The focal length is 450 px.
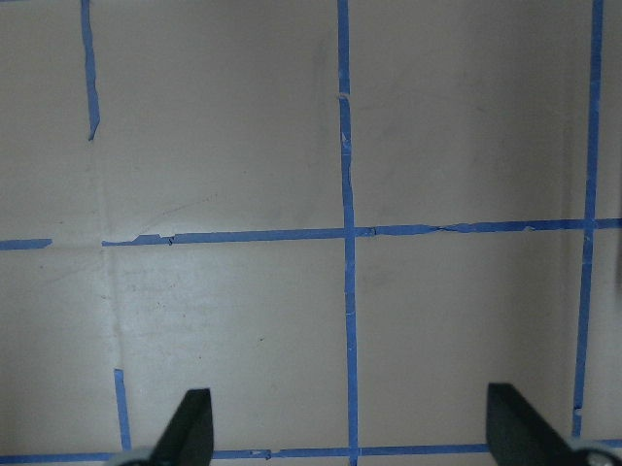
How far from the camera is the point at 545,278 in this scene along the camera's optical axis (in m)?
0.454

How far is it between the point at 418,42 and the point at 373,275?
228 millimetres

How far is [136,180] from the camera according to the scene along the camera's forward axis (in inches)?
17.53

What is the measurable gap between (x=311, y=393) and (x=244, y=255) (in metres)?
0.164

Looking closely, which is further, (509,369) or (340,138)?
(509,369)

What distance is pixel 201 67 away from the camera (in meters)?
0.428

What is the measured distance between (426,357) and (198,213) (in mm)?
277

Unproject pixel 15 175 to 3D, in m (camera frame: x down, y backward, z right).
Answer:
(-0.055, -0.446, -0.301)

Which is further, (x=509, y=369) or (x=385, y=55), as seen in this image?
(x=509, y=369)

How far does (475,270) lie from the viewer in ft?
1.489

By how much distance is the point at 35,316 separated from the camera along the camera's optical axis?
1.536ft

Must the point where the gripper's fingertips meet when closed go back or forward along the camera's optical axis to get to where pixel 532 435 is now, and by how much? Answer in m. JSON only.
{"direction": "back", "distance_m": 0.045}

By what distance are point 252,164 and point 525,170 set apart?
0.267 metres

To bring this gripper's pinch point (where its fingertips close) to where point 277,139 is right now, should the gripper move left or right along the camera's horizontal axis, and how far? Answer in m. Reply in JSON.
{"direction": "left", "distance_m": 0.049}

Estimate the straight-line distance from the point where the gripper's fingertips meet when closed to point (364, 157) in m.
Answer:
0.310

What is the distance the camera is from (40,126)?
0.439 meters

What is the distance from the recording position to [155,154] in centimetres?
44.1

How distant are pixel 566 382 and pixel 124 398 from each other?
0.468 meters

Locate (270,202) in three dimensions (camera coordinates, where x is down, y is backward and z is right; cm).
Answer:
(-2.7, -44.7, -4.6)

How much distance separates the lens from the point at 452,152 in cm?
43.7

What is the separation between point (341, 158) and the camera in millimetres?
439

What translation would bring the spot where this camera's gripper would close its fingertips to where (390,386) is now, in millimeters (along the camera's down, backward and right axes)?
(106, -314, 67)

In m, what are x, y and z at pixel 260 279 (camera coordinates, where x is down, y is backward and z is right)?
(0.050, -0.459, -0.057)

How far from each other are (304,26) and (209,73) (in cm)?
10.0

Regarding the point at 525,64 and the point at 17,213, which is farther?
the point at 17,213
